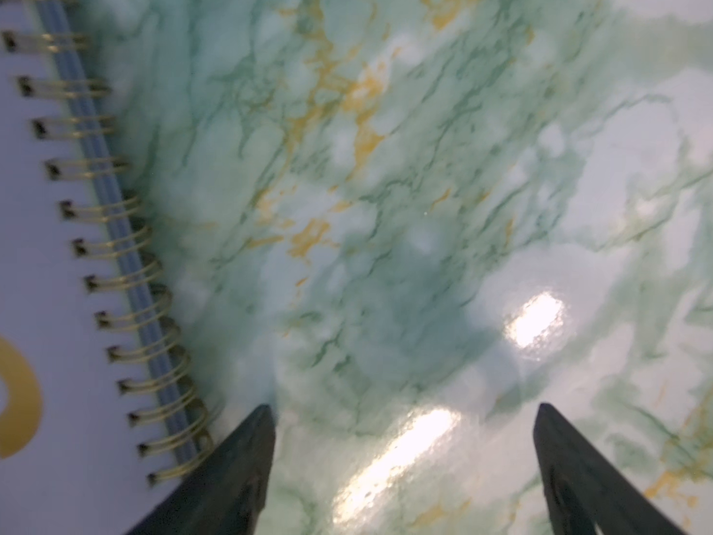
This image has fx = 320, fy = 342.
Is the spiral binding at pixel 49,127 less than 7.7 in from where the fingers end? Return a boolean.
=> true
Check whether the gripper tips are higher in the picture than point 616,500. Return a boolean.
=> true
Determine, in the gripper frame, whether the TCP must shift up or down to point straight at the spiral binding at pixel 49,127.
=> up
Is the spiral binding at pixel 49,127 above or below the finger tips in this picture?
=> above
